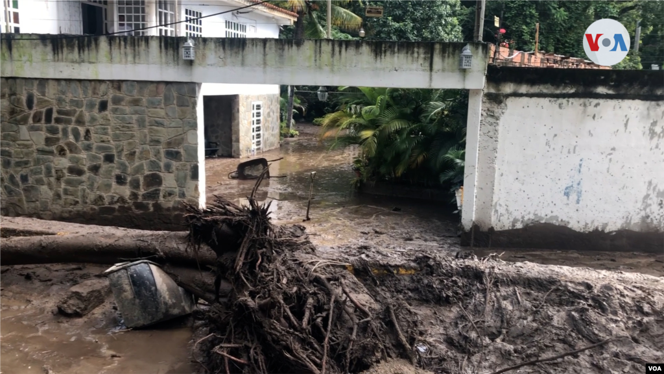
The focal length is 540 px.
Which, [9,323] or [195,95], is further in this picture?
[195,95]

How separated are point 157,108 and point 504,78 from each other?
5668 millimetres

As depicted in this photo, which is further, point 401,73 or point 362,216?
point 362,216

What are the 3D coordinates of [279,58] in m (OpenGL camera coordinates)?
(-0.86, 2.09, -8.73)

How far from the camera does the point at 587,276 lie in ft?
19.5

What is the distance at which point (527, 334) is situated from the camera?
5.49 m

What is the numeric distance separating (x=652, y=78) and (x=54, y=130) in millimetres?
9726

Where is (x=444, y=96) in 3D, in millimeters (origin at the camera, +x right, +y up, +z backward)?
(2405, 1934, -11484)

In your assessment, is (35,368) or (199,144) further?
(199,144)

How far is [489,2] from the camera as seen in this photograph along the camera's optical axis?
1897cm

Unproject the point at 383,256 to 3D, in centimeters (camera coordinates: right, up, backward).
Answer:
(62, -84, -645)

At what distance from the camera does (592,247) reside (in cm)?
872

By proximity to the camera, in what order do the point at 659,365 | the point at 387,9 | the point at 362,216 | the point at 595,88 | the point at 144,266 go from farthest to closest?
the point at 387,9 → the point at 362,216 → the point at 595,88 → the point at 144,266 → the point at 659,365

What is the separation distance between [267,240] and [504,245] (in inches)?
185

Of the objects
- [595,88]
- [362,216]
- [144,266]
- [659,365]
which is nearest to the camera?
[659,365]

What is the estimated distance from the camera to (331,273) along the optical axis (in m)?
5.82

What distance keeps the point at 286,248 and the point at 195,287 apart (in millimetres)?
1324

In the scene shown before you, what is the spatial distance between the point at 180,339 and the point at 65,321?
1611 mm

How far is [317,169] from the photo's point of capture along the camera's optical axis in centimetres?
1593

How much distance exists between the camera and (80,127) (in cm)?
918

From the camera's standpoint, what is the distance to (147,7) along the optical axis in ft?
44.4

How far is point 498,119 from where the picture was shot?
8492 millimetres

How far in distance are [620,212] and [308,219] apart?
5.28 metres
